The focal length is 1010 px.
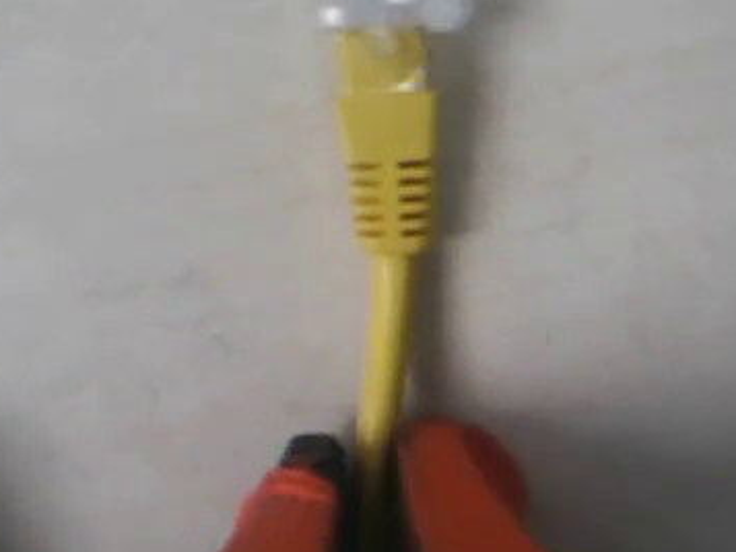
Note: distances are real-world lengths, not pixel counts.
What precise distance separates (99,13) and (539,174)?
5.7 cm

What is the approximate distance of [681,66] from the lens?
12.0 cm

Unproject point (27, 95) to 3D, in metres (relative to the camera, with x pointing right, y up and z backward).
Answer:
(-0.042, 0.022, -0.125)

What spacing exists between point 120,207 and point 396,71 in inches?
1.59

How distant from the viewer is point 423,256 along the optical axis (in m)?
0.125

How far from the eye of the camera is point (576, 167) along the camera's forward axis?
0.122 meters

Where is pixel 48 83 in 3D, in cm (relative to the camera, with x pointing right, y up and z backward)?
(-3.9, 2.4, -12.5)

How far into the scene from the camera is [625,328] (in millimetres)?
124

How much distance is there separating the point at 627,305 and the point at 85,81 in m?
0.072

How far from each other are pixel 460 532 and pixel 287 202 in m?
0.050

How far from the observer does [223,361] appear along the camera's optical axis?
0.420 ft

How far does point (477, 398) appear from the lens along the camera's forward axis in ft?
0.415

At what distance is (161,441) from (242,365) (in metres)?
0.014

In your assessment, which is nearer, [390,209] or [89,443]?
[390,209]

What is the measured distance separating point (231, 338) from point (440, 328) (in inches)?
1.03

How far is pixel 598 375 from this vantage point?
12.5cm

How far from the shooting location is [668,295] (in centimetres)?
12.4

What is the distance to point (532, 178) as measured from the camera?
0.403 ft

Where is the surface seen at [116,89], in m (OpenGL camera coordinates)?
(-0.031, 0.023, -0.125)

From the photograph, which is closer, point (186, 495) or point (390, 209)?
point (390, 209)
